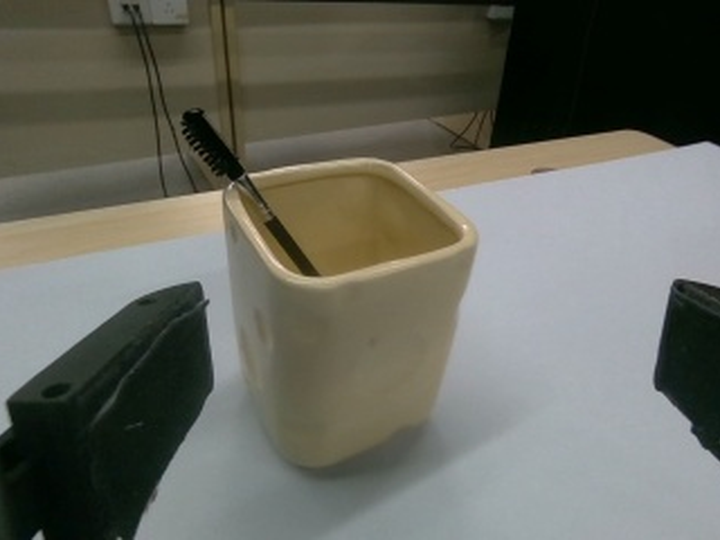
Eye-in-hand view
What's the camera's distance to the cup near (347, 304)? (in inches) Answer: Depth: 6 in.
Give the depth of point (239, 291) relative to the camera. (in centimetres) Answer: Roughly 20 cm.
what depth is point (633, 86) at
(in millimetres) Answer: Roughly 1227 mm.
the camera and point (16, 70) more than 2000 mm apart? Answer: No
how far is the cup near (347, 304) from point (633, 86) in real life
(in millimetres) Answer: About 1375 mm apart.
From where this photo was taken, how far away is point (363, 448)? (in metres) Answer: I'd estimate 0.22 m.
